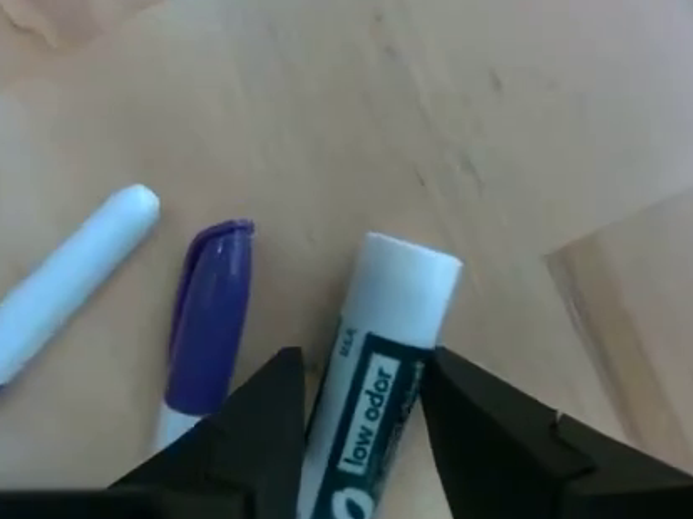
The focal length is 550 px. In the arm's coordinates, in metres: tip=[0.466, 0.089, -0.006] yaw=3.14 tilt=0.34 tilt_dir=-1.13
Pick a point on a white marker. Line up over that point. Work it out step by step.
White marker: pixel (369, 387)
Going straight down, the gripper lands at: (377, 374)
Error right in the picture ≈ -0.001 m
Error up in the picture ≈ 0.001 m
Picture right, in the arm's axes = (cos(yaw), sin(yaw)) = (cos(3.14), sin(3.14)) = (-1.000, 0.002)
Picture up, in the arm's axes = (-sin(yaw), cos(yaw)) = (-0.002, -1.000)
Move = error right × picture right + error up × picture up = -0.001 × (-1.000, 0.002) + 0.001 × (-0.002, -1.000) = (0.001, -0.001) m
New position = tip + move = (0.466, 0.089) + (0.001, -0.001) = (0.467, 0.088) m
Length of the move = √(0.001² + (-0.001)²) = 0.001 m
Lined up already (within 0.02 m)? 0.001 < 0.02, so yes
